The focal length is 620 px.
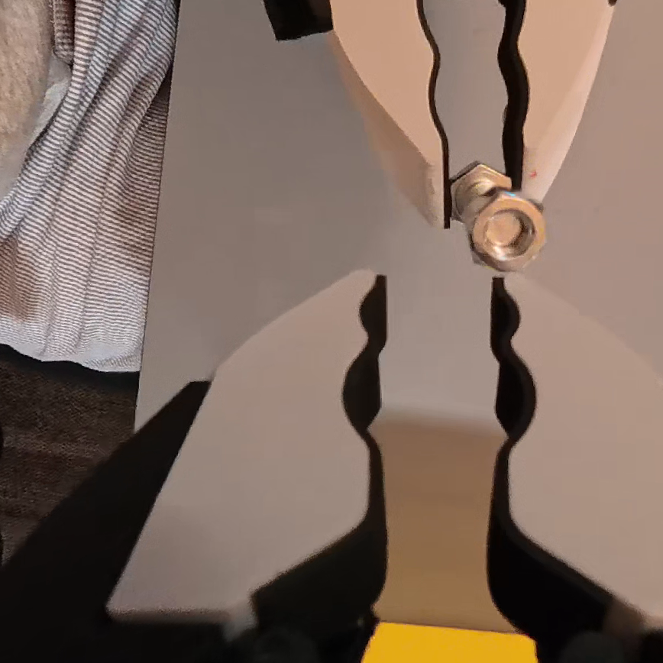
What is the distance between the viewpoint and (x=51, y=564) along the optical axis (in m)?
0.075

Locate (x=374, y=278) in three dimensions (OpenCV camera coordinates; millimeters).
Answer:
(10, -11, 124)

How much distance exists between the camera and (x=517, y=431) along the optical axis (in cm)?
10.0

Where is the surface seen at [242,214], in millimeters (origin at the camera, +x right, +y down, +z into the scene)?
(-40, -59, 318)

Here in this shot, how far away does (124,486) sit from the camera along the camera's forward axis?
8.4cm

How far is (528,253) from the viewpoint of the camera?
0.132 metres

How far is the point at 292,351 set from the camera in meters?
0.105

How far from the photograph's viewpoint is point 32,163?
375 mm

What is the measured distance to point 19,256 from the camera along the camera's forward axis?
1.343 feet

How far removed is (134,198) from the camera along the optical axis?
39.5 cm

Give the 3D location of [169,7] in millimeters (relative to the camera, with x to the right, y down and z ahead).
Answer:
(-92, -198, 393)

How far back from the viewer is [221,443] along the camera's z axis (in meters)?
0.088
